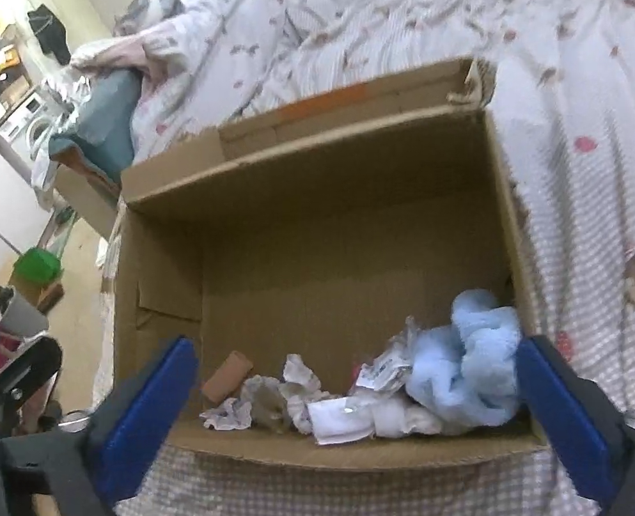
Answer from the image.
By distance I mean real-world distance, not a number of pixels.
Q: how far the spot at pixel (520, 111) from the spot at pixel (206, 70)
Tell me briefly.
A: That's roughly 0.629 m.
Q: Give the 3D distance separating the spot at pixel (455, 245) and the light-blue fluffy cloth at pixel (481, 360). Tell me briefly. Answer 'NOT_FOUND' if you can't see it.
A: Roughly 0.132 m in a straight line.
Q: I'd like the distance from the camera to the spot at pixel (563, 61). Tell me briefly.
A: It's roughly 0.381 m from the lens.
